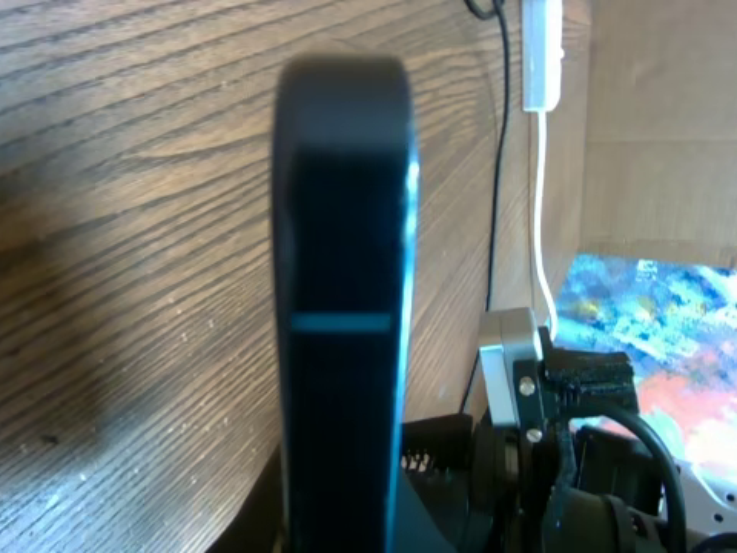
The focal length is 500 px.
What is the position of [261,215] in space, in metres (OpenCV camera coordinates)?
(-0.044, -0.025, 0.203)

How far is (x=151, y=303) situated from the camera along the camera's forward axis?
0.162m

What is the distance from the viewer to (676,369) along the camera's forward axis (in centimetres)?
101.2

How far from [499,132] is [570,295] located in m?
0.678

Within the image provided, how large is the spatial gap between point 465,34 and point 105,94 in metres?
0.293

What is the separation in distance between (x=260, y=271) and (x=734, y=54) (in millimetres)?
838

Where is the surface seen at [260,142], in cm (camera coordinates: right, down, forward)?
(-4.3, -5.4, 19.7)

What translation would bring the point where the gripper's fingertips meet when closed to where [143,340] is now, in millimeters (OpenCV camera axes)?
(-69, -13, 66)

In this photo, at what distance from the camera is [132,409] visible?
0.160 metres

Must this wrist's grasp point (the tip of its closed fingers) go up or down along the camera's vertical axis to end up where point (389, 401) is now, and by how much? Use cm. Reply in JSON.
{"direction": "up", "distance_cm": 2.0}

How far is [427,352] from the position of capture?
37.4 cm

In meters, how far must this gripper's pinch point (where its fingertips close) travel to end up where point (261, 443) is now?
0.139

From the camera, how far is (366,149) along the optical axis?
47 mm

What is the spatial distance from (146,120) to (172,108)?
11mm

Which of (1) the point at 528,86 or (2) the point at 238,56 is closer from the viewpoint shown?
(2) the point at 238,56

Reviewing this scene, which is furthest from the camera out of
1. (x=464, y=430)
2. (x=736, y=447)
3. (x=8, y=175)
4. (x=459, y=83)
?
(x=736, y=447)

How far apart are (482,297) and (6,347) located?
408 millimetres

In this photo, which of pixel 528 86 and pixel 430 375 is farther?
pixel 528 86

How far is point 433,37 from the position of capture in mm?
319

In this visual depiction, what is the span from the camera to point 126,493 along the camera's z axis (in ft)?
0.534

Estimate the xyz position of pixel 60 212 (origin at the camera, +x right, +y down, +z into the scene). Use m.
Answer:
(-0.085, -0.018, 0.133)

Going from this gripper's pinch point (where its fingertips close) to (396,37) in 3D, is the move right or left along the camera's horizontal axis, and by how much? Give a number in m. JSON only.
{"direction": "right", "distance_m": 0.022}

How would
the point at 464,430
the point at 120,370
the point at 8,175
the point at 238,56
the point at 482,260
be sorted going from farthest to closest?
1. the point at 482,260
2. the point at 464,430
3. the point at 238,56
4. the point at 120,370
5. the point at 8,175

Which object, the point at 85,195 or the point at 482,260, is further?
the point at 482,260

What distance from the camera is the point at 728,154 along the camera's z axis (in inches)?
31.08

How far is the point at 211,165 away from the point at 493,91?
0.325m

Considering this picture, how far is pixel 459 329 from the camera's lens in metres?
0.433
